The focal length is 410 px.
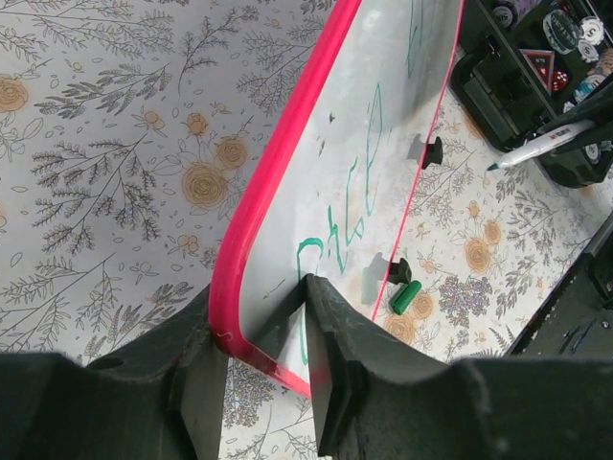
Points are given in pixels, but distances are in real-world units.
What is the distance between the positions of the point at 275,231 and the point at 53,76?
11.72 inches

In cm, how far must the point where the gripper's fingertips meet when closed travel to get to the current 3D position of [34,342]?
22.2

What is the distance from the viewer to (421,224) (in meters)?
0.459

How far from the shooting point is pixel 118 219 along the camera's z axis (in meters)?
0.310

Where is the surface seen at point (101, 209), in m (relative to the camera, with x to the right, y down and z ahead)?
(-0.158, -0.016, 0.306)

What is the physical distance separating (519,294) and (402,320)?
0.186m

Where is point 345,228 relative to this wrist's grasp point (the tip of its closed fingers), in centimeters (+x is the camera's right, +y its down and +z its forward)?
(2.8, -2.1, 2.7)

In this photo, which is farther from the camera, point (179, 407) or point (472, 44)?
point (472, 44)

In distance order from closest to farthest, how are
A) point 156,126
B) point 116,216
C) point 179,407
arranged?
1. point 179,407
2. point 116,216
3. point 156,126

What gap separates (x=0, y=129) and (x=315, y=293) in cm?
29.2

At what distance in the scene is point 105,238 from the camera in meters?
0.304

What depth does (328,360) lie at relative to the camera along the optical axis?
85mm

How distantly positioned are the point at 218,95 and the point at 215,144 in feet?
0.156

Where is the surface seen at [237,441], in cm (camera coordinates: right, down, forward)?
(-5.6, 16.9, 32.4)

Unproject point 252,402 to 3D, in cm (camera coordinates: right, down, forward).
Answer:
(-4.5, 14.3, 33.5)

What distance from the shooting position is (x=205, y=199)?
34.7 centimetres

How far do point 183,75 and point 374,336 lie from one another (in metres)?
0.335

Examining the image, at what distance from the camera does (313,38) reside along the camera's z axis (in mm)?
434

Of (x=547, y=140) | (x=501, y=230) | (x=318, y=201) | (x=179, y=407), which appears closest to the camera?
(x=179, y=407)

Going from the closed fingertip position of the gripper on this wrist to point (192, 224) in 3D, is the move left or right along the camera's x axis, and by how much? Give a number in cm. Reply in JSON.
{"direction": "left", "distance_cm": 8.4}

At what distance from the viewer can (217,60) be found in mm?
376

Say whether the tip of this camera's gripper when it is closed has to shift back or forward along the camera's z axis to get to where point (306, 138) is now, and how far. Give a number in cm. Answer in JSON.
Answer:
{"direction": "back", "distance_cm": 3.6}

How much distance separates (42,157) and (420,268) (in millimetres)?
365

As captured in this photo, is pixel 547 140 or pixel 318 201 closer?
pixel 318 201

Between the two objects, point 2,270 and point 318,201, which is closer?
point 318,201

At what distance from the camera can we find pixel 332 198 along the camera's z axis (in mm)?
148

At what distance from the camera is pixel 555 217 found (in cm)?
57.6
